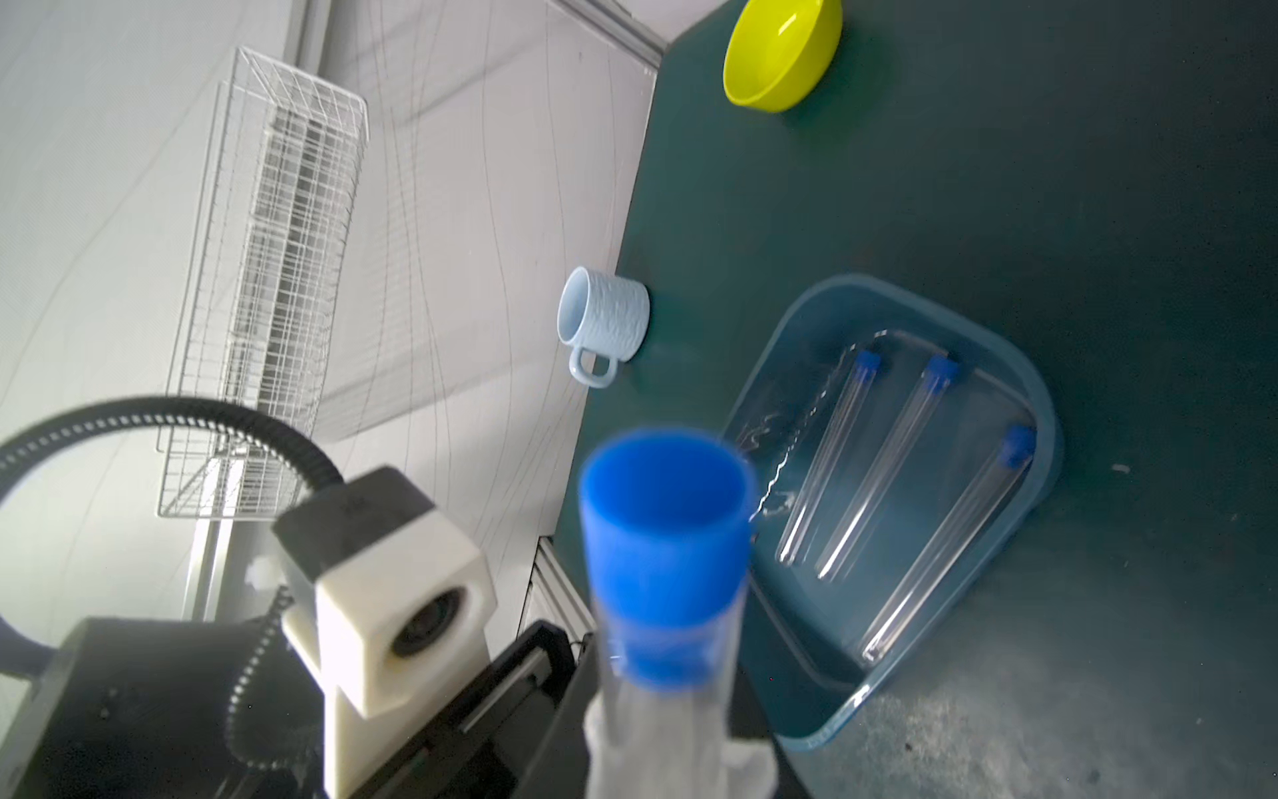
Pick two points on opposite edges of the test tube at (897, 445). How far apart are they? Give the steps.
Actual span ≈ 15.6 cm
Edge pixels: (826, 579), (946, 357)
Span in the image = √((946 − 826)² + (579 − 357)²) = 252 px
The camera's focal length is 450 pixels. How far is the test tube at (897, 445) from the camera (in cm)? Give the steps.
Depth = focal length × actual span / span in the image = 450 × 15.6 / 252 = 27.9 cm
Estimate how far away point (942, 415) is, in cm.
27.0
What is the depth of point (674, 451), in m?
0.080
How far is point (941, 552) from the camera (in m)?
0.257
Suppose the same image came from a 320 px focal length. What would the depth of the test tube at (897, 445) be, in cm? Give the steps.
Depth = focal length × actual span / span in the image = 320 × 15.6 / 252 = 19.8 cm
